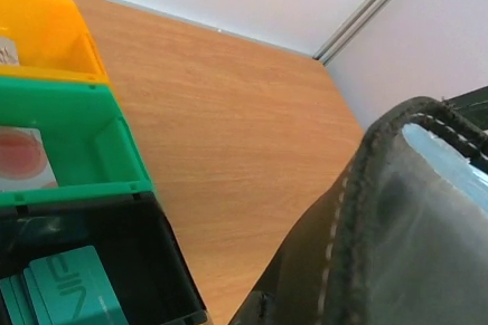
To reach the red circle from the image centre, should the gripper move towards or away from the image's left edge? towards
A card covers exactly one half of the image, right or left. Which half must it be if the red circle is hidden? left
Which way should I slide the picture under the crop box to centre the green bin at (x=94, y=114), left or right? right
